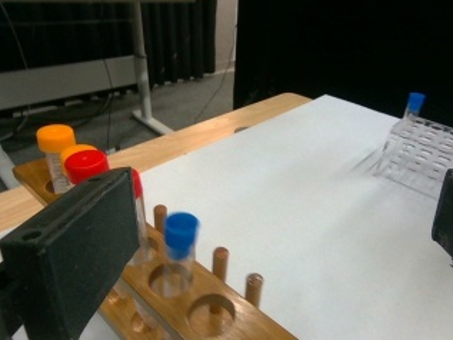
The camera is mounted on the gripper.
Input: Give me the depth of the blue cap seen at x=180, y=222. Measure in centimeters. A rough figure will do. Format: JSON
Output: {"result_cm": 15}
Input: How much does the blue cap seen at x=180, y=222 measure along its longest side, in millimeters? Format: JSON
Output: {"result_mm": 22}
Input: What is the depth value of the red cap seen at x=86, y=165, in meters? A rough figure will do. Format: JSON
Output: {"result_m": 0.16}
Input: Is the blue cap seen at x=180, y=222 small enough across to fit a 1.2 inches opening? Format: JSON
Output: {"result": true}
